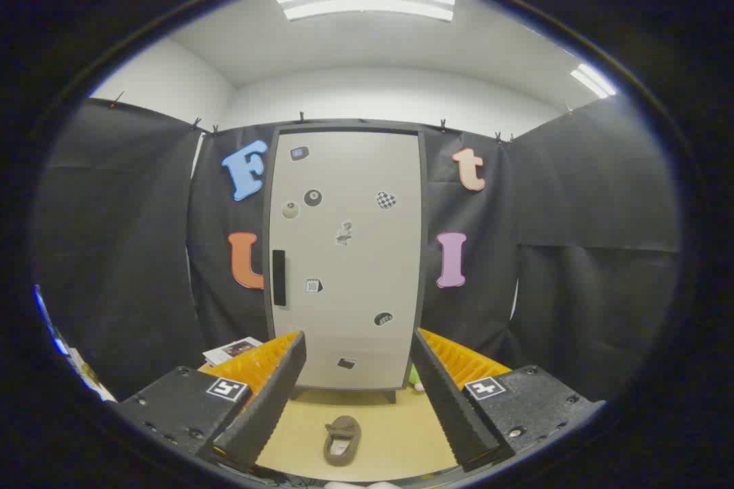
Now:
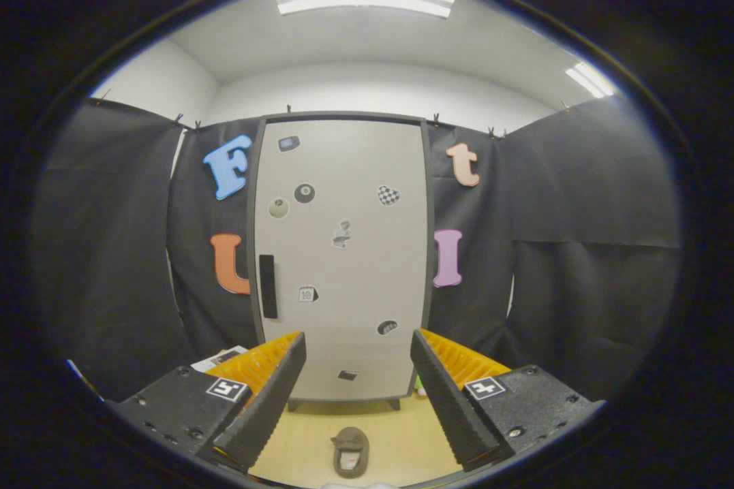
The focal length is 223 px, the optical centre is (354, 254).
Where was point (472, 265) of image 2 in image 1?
[476, 268]
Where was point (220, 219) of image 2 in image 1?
[237, 219]
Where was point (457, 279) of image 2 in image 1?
[461, 281]
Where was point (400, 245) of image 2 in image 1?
[396, 244]
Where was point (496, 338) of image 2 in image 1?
[499, 340]
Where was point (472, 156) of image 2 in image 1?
[478, 161]
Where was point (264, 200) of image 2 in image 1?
[277, 203]
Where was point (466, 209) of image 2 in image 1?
[471, 213]
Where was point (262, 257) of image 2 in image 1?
[275, 253]
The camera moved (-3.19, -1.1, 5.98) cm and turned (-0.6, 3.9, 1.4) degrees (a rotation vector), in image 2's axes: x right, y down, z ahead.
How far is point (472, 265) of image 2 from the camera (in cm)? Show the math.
Match in image 1: (476, 268)
Lens distortion: too large to triangulate
Depth by eye ≈ 101.0 cm
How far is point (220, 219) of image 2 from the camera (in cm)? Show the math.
Match in image 1: (237, 219)
Lens distortion: too large to triangulate
Depth by eye ≈ 92.1 cm
